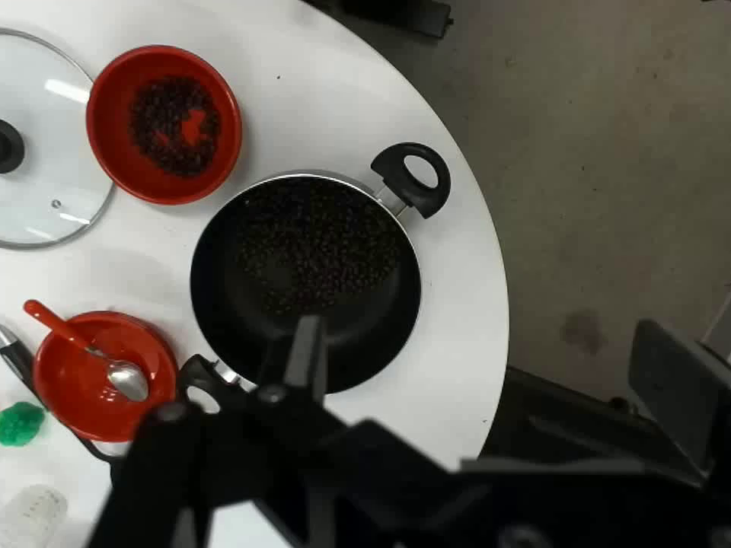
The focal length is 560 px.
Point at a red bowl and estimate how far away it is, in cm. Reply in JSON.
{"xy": [105, 148], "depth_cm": 59.2}
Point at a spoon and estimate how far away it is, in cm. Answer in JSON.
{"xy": [127, 380], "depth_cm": 68.3}
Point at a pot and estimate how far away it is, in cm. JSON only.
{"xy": [366, 335], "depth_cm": 67.0}
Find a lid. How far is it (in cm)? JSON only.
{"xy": [39, 153], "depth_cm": 63.6}
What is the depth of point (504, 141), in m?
1.387
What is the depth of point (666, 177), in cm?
141.2
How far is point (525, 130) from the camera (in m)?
1.380
